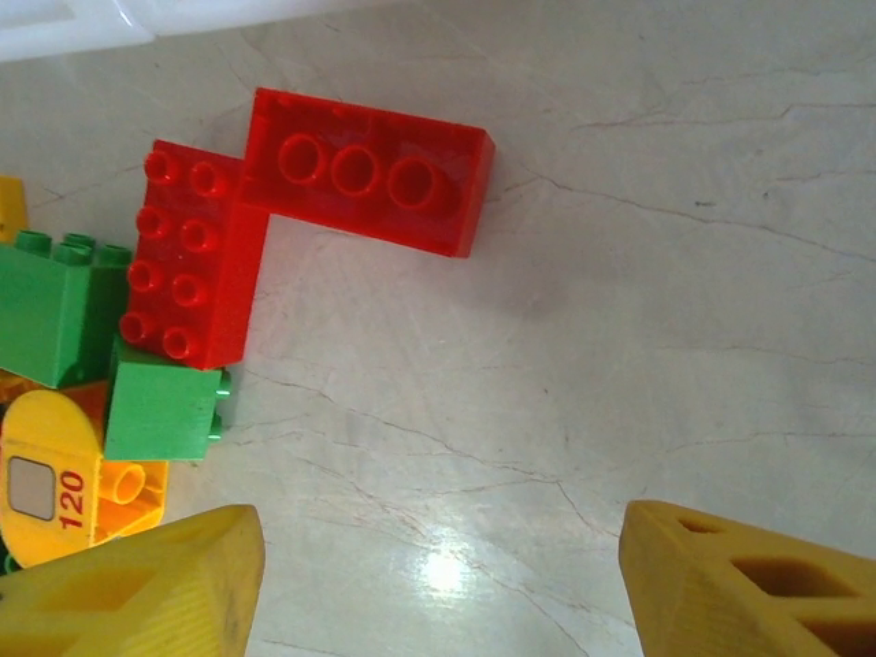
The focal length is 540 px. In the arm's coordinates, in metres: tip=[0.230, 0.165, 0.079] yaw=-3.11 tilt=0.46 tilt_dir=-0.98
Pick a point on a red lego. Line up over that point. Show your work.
Red lego: at (390, 177)
Spot straight below the gripper: (498, 433)
Error right in the picture ≈ -0.024 m
Error up in the picture ≈ 0.071 m
Picture right, in the arm's axes = (cos(yaw), sin(yaw)) = (cos(-3.11), sin(-3.11)) = (-1.000, -0.032)
Picture up, in the arm's axes = (-sin(yaw), cos(yaw)) = (0.032, -1.000)
Move = error right * picture right + error up * picture up = -0.024 * (-1.000, -0.032) + 0.071 * (0.032, -1.000) = (0.026, -0.070) m
New position = tip + move = (0.230, 0.165) + (0.026, -0.070) = (0.256, 0.095) m
Distance to move = sqrt(0.026^2 + (-0.070)^2) = 0.075 m
Lined up before moving (within 0.02 m)? 0.075 >= 0.02, so no
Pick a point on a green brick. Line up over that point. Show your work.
Green brick: at (62, 290)
Spot straight below the gripper: (498, 433)
Error right in the picture ≈ -0.124 m
Error up in the picture ≈ 0.044 m
Picture right, in the arm's axes = (cos(yaw), sin(yaw)) = (cos(-3.11), sin(-3.11)) = (-1.000, -0.032)
Picture up, in the arm's axes = (-sin(yaw), cos(yaw)) = (0.032, -1.000)
Move = error right * picture right + error up * picture up = -0.124 * (-1.000, -0.032) + 0.044 * (0.032, -1.000) = (0.125, -0.040) m
New position = tip + move = (0.230, 0.165) + (0.125, -0.040) = (0.355, 0.125) m
Distance to move = sqrt(0.125^2 + (-0.040)^2) = 0.131 m
Lined up before moving (within 0.02 m)? 0.131 >= 0.02, so no
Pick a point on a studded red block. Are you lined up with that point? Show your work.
Studded red block: at (193, 273)
Spot straight below the gripper: (498, 433)
Error right in the picture ≈ -0.087 m
Error up in the picture ≈ 0.049 m
Picture right, in the arm's axes = (cos(yaw), sin(yaw)) = (cos(-3.11), sin(-3.11)) = (-1.000, -0.032)
Picture up, in the arm's axes = (-sin(yaw), cos(yaw)) = (0.032, -1.000)
Move = error right * picture right + error up * picture up = -0.087 * (-1.000, -0.032) + 0.049 * (0.032, -1.000) = (0.089, -0.046) m
New position = tip + move = (0.230, 0.165) + (0.089, -0.046) = (0.319, 0.119) m
Distance to move = sqrt(0.089^2 + (-0.046)^2) = 0.100 m
Lined up (within 0.02 m)? 0.100 >= 0.02, so no
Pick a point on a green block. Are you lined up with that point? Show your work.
Green block: at (162, 418)
Spot straight below the gripper: (498, 433)
Error right in the picture ≈ -0.099 m
Error up in the picture ≈ 0.005 m
Picture right, in the arm's axes = (cos(yaw), sin(yaw)) = (cos(-3.11), sin(-3.11)) = (-1.000, -0.032)
Picture up, in the arm's axes = (-sin(yaw), cos(yaw)) = (0.032, -1.000)
Move = error right * picture right + error up * picture up = -0.099 * (-1.000, -0.032) + 0.005 * (0.032, -1.000) = (0.099, -0.002) m
New position = tip + move = (0.230, 0.165) + (0.099, -0.002) = (0.329, 0.163) m
Distance to move = sqrt(0.099^2 + (-0.002)^2) = 0.099 m
Lined up (within 0.02 m)? 0.099 >= 0.02, so no
